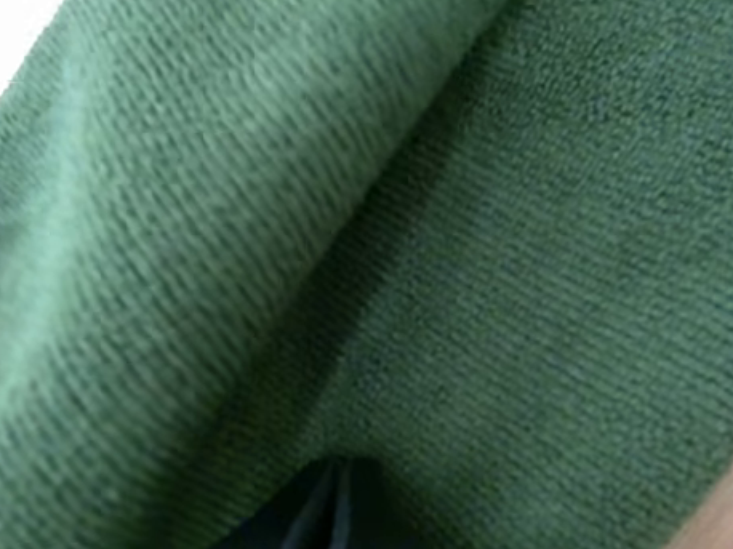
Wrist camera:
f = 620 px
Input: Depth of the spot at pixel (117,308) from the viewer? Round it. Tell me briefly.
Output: 9 cm.
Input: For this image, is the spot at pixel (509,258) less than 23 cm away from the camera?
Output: yes
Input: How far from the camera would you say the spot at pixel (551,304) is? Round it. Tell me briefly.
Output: Approximately 10 cm.
